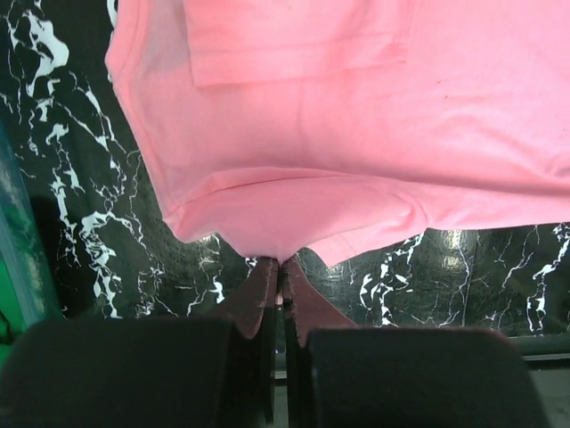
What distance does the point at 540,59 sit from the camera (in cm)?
26.8

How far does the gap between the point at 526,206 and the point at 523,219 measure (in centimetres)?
1.3

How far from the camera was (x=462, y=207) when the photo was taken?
29.2cm

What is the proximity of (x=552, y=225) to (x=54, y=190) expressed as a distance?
1.465 feet

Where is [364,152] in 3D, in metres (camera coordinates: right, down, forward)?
(0.064, -0.053, 0.284)

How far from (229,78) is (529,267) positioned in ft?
1.073

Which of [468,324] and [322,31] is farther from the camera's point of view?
[468,324]

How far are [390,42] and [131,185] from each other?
9.30 inches

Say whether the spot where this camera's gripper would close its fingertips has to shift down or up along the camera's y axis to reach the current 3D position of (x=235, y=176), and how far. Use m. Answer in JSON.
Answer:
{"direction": "up", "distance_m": 0.052}

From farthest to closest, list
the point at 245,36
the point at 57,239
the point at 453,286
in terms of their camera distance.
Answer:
the point at 453,286, the point at 57,239, the point at 245,36

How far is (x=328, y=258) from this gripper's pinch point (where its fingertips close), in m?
0.161

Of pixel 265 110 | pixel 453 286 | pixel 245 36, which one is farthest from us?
pixel 453 286

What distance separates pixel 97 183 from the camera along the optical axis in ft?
0.956

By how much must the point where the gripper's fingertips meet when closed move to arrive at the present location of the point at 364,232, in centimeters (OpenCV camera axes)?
(6.7, -0.7, 13.8)

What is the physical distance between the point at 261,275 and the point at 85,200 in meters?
0.242

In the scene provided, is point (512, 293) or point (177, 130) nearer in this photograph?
point (177, 130)

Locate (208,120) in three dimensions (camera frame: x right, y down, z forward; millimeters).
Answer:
(-61, -75, 271)

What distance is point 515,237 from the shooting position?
0.322 m

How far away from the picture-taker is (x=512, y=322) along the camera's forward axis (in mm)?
353

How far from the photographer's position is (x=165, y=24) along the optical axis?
0.251m

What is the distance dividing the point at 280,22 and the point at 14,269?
281 mm

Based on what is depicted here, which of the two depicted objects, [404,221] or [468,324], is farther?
[468,324]

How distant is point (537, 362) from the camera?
32 millimetres

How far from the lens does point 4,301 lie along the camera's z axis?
0.267m

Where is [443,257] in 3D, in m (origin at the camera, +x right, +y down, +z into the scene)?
(0.149, 0.038, 0.326)

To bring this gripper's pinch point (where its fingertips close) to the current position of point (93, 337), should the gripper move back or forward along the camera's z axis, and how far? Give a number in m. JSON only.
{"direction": "back", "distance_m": 0.116}

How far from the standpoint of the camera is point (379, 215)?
28.1 cm
